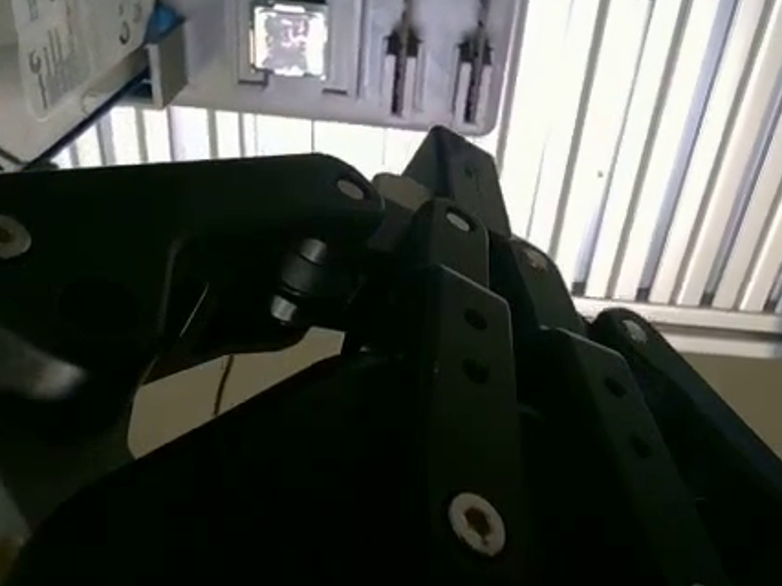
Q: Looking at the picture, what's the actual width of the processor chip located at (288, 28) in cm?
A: 3.5
